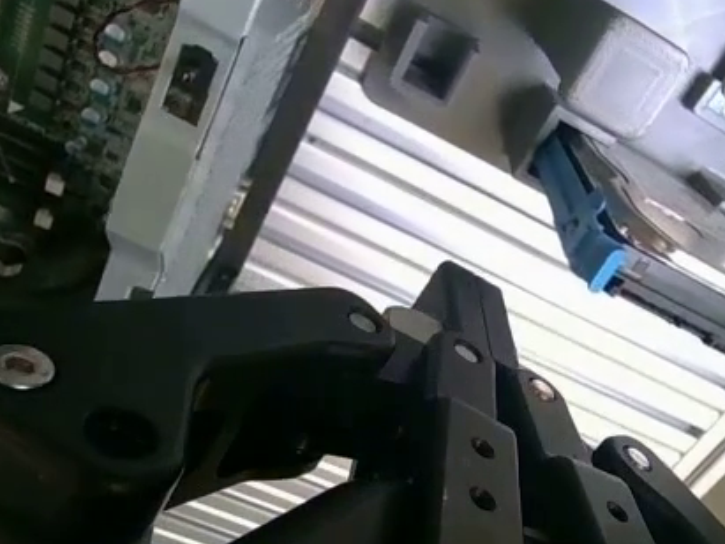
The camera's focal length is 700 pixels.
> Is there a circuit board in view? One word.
Yes
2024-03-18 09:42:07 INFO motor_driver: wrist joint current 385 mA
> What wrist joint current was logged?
The logged wrist joint current was 385 mA.
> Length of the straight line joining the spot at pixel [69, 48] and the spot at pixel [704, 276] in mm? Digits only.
287
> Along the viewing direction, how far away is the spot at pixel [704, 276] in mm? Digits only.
217
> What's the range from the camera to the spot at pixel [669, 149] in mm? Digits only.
340
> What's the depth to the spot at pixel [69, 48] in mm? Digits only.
335
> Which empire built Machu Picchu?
Machu Picchu was built by the Inca Empire.
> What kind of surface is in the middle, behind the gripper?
It's a pale, shiny surface with parallel grooves.
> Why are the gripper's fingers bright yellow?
They aren't yellow; the gripper's fingers are black.
